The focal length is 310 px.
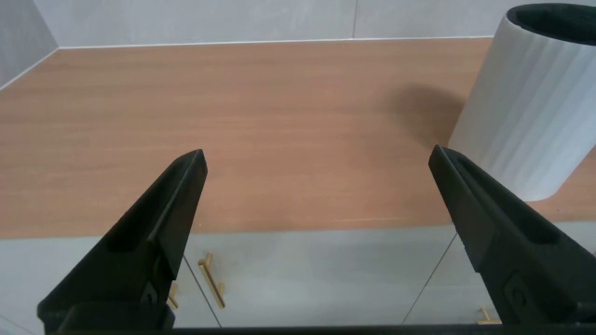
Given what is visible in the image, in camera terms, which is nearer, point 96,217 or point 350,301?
point 96,217

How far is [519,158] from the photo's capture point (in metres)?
0.337

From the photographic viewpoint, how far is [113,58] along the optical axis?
2.356ft

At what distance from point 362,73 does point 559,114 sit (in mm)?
384

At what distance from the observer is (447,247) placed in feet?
1.396

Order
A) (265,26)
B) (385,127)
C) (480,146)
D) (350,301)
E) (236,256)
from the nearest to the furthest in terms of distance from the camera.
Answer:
(480,146) < (236,256) < (385,127) < (350,301) < (265,26)

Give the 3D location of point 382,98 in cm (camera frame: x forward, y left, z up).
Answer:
(55.6, -15.7, 13.3)

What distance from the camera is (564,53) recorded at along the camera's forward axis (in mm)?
265

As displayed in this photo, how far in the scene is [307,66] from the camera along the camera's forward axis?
25.89 inches

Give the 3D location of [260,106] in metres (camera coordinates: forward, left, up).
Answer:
(0.546, 0.065, 0.115)

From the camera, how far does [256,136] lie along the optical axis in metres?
0.484

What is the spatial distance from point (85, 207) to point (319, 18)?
0.646 metres

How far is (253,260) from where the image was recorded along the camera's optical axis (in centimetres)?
43.8

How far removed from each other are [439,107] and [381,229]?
29.1 cm

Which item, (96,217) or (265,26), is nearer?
(96,217)

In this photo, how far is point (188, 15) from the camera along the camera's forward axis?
743mm

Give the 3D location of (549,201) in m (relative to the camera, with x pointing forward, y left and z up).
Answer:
(0.374, -0.316, -0.039)

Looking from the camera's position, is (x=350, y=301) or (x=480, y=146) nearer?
(x=480, y=146)

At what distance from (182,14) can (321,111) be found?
1.567 feet

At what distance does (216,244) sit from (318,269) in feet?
0.538

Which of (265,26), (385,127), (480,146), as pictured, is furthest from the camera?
(265,26)

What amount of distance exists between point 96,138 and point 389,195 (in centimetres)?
46.9

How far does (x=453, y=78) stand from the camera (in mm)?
609
